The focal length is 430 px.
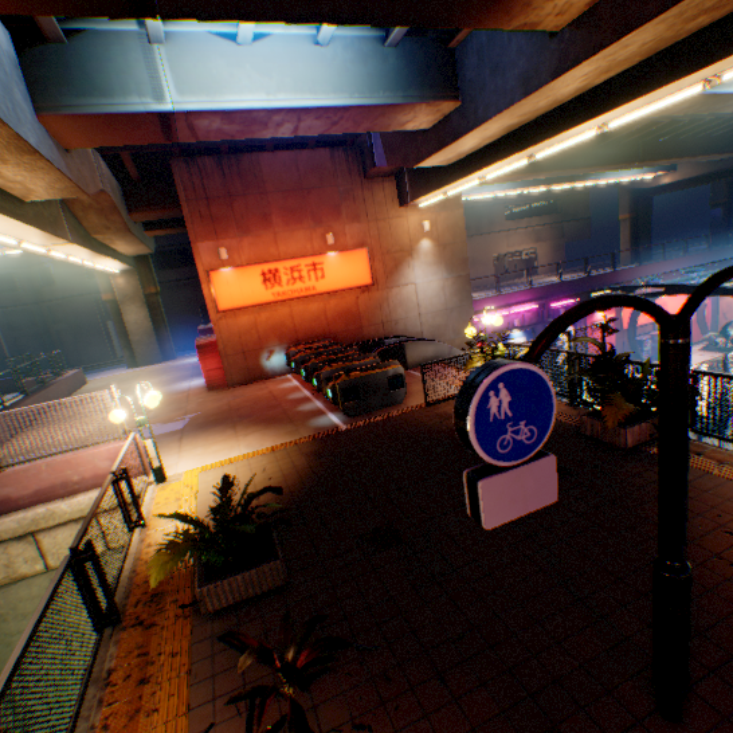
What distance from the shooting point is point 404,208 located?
64.4 ft

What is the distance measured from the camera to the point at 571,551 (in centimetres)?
524

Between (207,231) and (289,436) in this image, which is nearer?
(289,436)

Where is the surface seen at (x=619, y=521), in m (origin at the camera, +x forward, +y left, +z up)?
(5.62, -3.42, -2.10)

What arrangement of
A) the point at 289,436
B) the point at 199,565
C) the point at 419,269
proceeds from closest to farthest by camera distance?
1. the point at 199,565
2. the point at 289,436
3. the point at 419,269

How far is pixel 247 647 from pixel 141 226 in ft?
81.6

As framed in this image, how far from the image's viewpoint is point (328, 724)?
12.1 ft

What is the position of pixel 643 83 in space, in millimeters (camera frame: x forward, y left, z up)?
(8518, -5476, 5559)

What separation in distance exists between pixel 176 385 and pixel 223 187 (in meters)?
9.24

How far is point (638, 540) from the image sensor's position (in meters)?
5.21

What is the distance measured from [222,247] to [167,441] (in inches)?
329

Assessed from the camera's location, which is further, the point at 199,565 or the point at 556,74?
the point at 556,74

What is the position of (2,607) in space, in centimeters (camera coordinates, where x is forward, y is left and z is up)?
(929, 782, -519)

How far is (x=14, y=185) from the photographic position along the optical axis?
9975 mm

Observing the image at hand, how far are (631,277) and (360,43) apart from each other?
91.5 feet

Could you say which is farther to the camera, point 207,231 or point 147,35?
point 207,231

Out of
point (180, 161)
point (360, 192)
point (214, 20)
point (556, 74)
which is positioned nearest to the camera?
point (214, 20)

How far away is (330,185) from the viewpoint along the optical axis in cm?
1838

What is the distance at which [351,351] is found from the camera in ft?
50.3

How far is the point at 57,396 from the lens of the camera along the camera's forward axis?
20.8 m

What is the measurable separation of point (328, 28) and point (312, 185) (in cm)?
865

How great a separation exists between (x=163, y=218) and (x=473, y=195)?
67.3ft

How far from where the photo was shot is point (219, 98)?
9.77 meters
